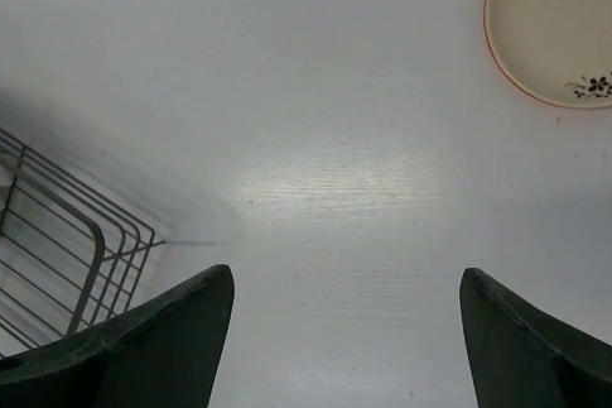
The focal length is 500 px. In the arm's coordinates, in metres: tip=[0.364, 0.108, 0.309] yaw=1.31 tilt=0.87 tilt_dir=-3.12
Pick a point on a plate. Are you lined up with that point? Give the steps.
Plate: pixel (597, 9)
Going straight down, the gripper lands at: (467, 221)
Gap right in the image ≈ 0.099 m
Gap up in the image ≈ 0.167 m
Image right, in the arm's axes = (cos(yaw), sin(yaw)) = (cos(1.31), sin(1.31)) = (0.258, 0.966)
Image up, in the arm's axes = (-sin(yaw), cos(yaw)) = (-0.966, 0.258)
Move = gap right · image right + gap up · image up = 0.099 · (0.258, 0.966) + 0.167 · (-0.966, 0.258) = (-0.136, 0.139) m
New position = tip + move = (0.364, 0.108) + (-0.136, 0.139) = (0.228, 0.247) m
Distance to move = √((-0.136)² + 0.139²) = 0.194 m
Lined up (within 0.02 m)? 0.194 ≥ 0.02, so no
